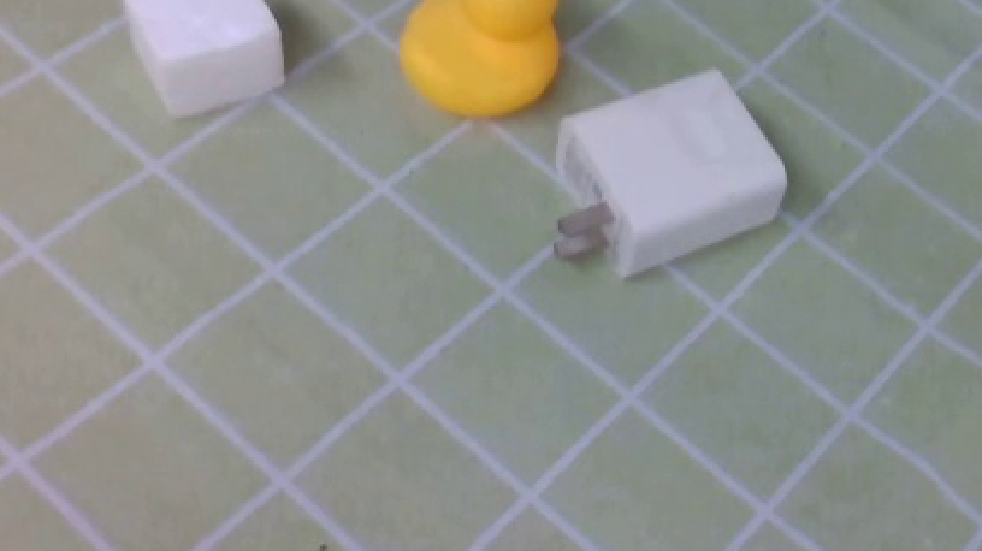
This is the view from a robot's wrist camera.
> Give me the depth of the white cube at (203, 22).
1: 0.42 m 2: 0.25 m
1
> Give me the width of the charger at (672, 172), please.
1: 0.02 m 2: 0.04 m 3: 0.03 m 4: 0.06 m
4
